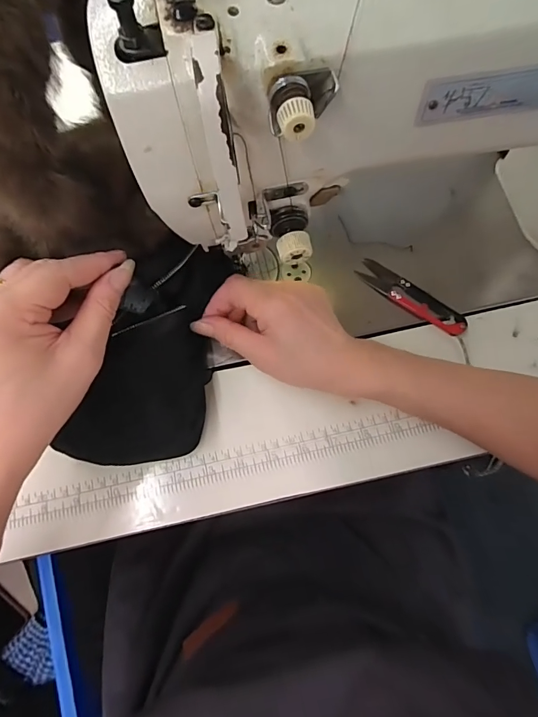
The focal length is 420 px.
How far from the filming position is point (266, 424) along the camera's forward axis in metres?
0.35

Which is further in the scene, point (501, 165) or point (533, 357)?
point (501, 165)

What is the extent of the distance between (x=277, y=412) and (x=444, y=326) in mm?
161

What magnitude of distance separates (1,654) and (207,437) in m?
0.63

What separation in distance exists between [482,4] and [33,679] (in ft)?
3.04

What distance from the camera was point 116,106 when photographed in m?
0.18

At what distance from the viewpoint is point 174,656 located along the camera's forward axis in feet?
1.35

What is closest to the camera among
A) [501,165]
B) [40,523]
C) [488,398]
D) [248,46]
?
[248,46]

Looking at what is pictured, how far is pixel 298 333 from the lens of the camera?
0.30m

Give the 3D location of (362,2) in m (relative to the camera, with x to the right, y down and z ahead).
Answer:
(0.038, -0.145, 0.172)

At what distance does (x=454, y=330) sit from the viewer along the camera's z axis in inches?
14.18

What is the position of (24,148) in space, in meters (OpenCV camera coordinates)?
(-0.132, -0.113, 0.227)

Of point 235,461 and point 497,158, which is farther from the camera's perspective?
point 497,158

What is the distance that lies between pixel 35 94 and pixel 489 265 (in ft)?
1.41

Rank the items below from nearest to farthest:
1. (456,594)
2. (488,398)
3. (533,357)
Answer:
(488,398) → (533,357) → (456,594)

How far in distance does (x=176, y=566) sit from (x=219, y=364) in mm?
248

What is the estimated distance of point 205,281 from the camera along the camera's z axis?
0.35 metres

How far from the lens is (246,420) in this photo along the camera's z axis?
349 millimetres

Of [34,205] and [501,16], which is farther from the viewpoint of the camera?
[34,205]

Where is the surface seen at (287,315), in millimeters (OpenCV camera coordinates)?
(13, -31, 304)

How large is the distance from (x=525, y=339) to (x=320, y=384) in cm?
19.1

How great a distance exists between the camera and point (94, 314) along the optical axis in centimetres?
25.2

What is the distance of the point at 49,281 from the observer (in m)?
0.23
